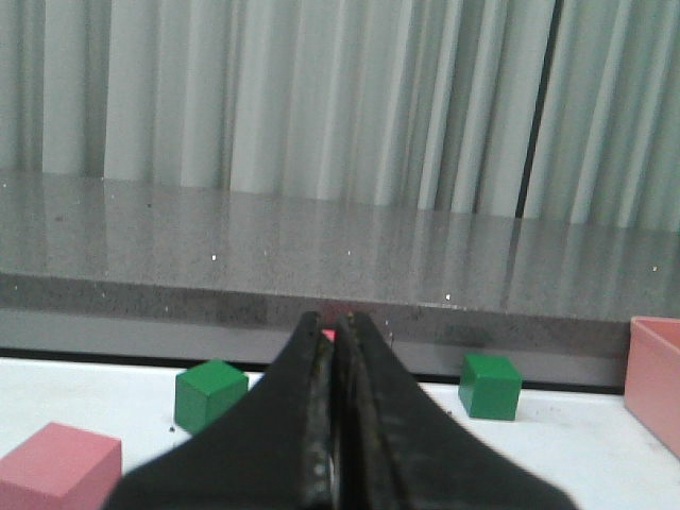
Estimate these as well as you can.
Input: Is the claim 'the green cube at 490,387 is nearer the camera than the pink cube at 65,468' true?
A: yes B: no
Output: B
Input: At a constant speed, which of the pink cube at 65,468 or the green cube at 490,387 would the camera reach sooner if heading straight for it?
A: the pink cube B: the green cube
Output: A
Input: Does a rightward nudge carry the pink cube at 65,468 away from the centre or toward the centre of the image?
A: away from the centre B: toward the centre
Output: B
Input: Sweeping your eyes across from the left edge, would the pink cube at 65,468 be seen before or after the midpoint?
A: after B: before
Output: B
